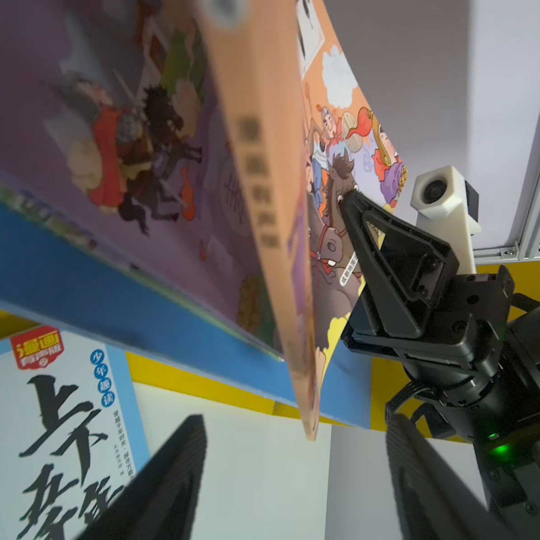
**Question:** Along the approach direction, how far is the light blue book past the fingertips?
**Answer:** Approx. 3.8 centimetres.

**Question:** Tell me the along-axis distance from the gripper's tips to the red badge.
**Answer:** Approx. 7.2 centimetres.

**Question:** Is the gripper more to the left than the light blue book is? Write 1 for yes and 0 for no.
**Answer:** 0

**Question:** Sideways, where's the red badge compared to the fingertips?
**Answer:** My estimate is 14.8 centimetres left.

